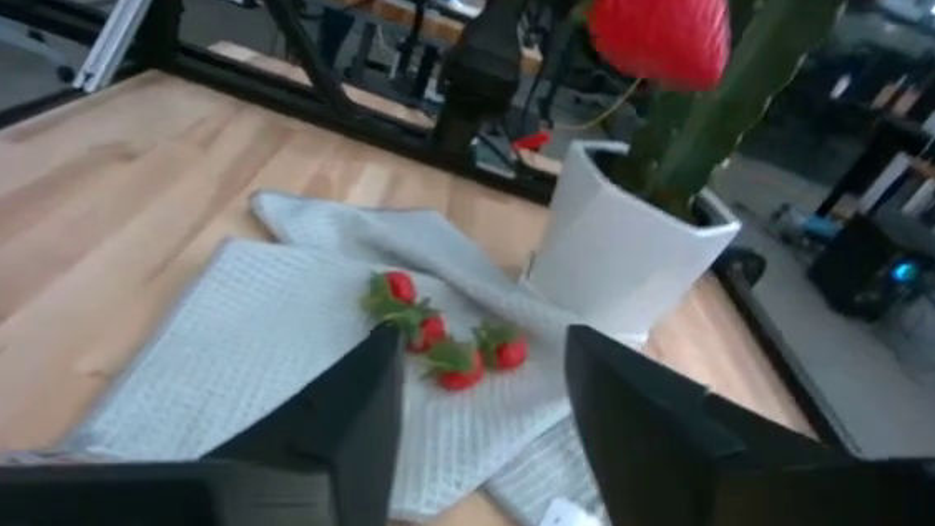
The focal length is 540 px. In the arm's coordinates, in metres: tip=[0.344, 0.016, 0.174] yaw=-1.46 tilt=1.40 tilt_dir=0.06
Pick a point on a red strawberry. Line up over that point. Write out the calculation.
Red strawberry: pixel (429, 332)
Going straight down, the gripper lands: below the picture
Offset right in the picture: about 0.031 m
Offset up in the picture: about 0.203 m
Picture right, in the arm's axes = (cos(yaw), sin(yaw)) = (cos(-1.46), sin(-1.46)) = (0.111, -0.994)
Picture up, in the arm's axes = (-sin(yaw), cos(yaw)) = (0.994, 0.111)
Move = offset right * picture right + offset up * picture up = 0.031 * (0.111, -0.994) + 0.203 * (0.994, 0.111) = (0.205, -0.008) m
Target = tip + move = (0.344, 0.016) + (0.205, -0.008) = (0.549, 0.008) m
Length of the move = sqrt(0.205^2 + (-0.008)^2) = 0.205 m
Lined up before the move (within 0.02 m)? 0.205 >= 0.02, so no
